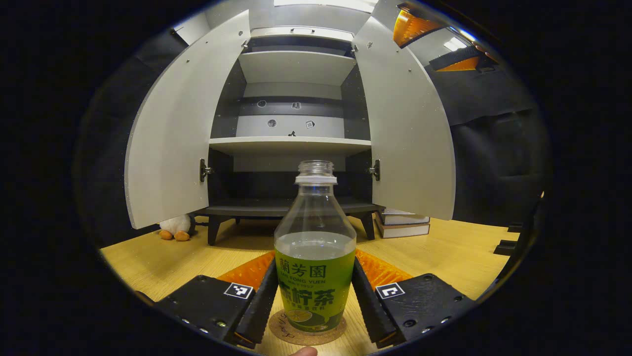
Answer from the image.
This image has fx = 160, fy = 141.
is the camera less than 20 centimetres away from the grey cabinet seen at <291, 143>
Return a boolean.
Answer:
False
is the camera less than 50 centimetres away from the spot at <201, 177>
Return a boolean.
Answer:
True
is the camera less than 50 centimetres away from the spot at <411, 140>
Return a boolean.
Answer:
True
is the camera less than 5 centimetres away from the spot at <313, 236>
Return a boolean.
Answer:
False
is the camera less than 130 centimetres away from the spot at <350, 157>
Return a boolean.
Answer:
True
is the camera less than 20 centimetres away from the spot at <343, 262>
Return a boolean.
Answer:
True
